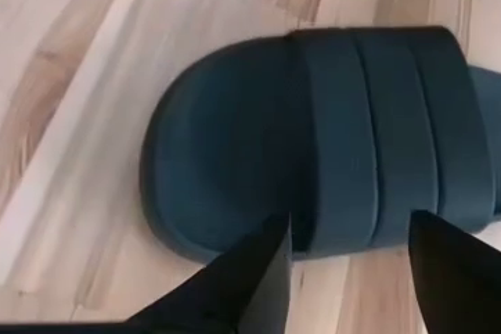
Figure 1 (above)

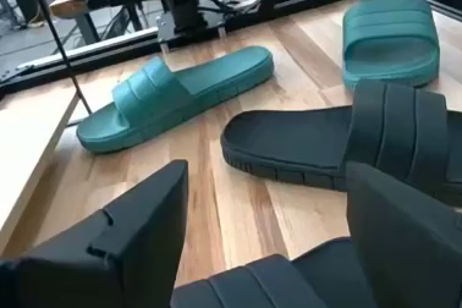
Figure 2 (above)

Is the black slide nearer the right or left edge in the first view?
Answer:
right
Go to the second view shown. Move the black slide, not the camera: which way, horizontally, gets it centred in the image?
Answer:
left
